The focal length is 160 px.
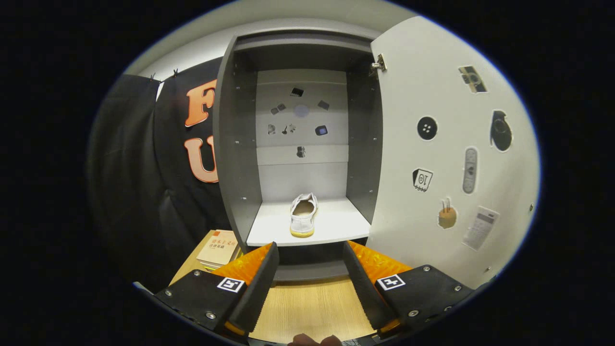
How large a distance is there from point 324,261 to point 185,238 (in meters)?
0.90

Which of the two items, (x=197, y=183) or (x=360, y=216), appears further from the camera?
(x=197, y=183)

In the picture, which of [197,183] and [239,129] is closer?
[239,129]

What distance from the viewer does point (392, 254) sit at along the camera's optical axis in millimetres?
258

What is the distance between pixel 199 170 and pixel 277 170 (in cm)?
47.3

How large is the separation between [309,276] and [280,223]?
0.22 meters

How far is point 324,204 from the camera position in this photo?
1.856 feet

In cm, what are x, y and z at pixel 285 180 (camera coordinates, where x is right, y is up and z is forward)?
(-9.9, -0.5, 58.9)

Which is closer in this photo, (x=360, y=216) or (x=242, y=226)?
(x=242, y=226)

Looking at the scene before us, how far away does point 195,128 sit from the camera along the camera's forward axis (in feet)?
1.99

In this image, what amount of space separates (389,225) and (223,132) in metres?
0.40

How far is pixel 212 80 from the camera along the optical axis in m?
0.54

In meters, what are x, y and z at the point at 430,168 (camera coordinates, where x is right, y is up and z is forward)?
(0.173, 0.018, 0.180)

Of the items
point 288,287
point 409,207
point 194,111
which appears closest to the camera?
point 409,207

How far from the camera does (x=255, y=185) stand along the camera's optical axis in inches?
20.45

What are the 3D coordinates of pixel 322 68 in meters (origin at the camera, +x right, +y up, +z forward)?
(0.042, 0.488, 0.462)

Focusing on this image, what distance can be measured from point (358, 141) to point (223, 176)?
396 millimetres

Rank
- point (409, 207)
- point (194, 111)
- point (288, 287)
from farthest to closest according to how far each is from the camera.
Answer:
point (194, 111) > point (288, 287) > point (409, 207)

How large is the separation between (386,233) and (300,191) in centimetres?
38.6

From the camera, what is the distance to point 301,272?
42.4cm

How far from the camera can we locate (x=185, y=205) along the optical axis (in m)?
0.71

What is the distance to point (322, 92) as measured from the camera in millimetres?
504

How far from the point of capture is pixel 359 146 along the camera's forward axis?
46.3cm
